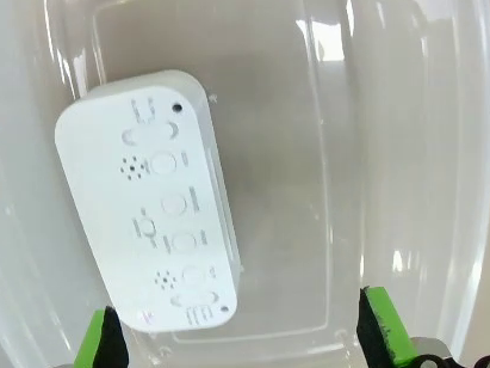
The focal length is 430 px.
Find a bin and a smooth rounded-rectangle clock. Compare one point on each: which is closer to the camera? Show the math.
Bin: pixel (432, 134), depth ~ 23.5 cm
Smooth rounded-rectangle clock: pixel (149, 202), depth ~ 20.2 cm
Depths: 20.2 < 23.5
Closer to the camera: smooth rounded-rectangle clock
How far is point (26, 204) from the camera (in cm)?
20.3
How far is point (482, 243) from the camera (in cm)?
26.3
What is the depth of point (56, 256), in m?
0.224
